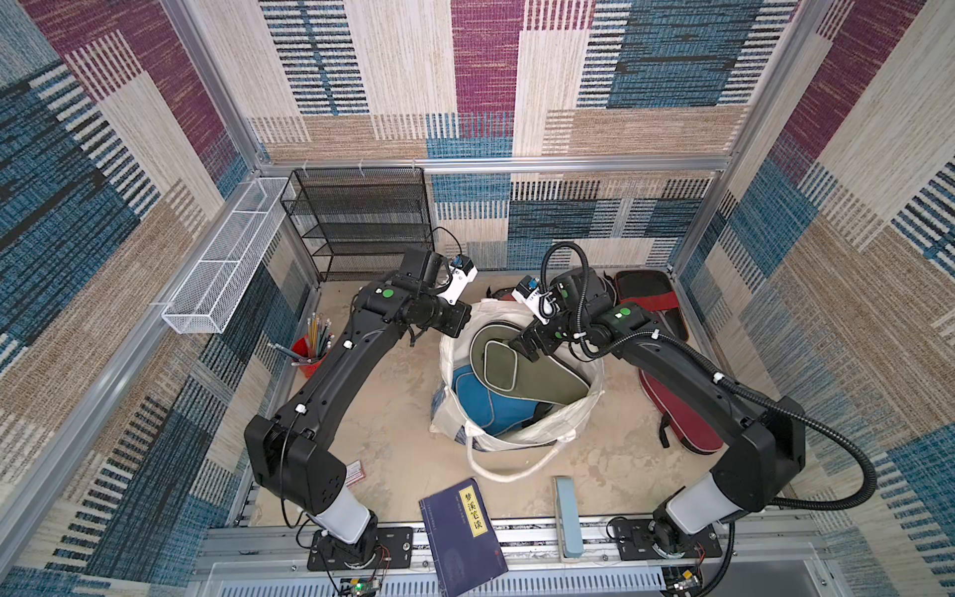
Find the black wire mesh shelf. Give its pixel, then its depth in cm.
(336, 206), 107.5 cm
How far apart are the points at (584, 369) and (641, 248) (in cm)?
57.8
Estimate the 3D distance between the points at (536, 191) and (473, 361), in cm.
50.7
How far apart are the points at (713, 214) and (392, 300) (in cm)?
98.0
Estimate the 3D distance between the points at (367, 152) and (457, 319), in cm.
53.9
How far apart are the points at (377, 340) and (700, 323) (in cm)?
103.1
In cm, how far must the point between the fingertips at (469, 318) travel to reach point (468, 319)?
1.2
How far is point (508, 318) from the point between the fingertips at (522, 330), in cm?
5.3
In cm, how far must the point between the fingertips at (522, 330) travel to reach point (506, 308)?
5.9
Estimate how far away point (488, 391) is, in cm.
91.5
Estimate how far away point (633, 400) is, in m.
0.952
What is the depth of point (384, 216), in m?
1.108
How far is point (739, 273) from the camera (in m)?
0.969
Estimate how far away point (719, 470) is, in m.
0.478
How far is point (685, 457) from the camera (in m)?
0.860
